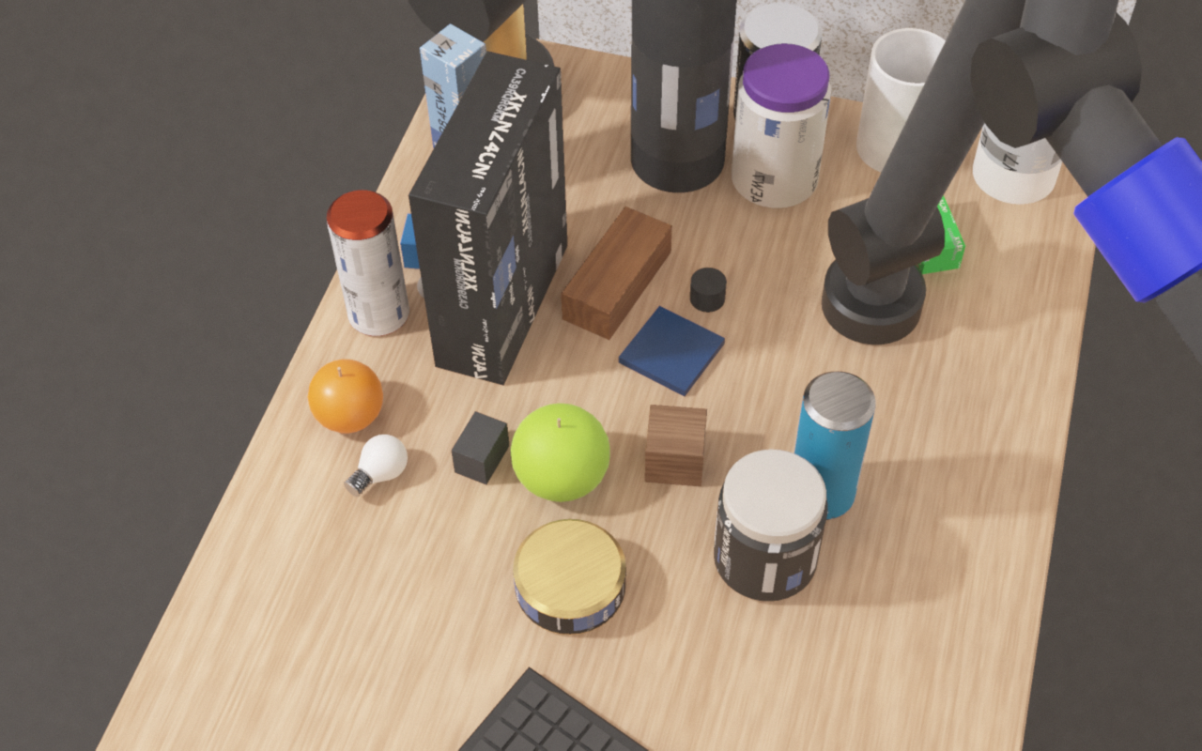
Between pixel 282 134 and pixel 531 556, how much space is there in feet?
5.592

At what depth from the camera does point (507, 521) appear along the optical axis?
127.0cm

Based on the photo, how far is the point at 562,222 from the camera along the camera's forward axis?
4.582 ft

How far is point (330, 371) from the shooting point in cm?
129.0

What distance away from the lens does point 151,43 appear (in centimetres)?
288.5

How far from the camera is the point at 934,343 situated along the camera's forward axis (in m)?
1.369

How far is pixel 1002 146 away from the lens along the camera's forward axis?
4.648 ft

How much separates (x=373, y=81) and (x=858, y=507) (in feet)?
5.822

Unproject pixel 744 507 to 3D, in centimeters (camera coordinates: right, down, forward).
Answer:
(10.3, 9.5, 115.8)

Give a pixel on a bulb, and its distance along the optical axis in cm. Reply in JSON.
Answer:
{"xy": [377, 464], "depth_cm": 126.6}

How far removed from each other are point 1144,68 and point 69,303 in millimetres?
1864

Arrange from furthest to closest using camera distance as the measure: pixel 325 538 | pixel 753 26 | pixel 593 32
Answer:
pixel 593 32, pixel 753 26, pixel 325 538

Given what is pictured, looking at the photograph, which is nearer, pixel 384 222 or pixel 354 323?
pixel 384 222

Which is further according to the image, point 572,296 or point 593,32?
point 593,32

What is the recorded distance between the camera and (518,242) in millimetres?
1276

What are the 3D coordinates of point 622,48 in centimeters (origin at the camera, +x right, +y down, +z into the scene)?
(2.5, -39.4, 193.8)

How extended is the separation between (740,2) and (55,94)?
1.484 meters

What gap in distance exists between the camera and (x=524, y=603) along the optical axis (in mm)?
1200
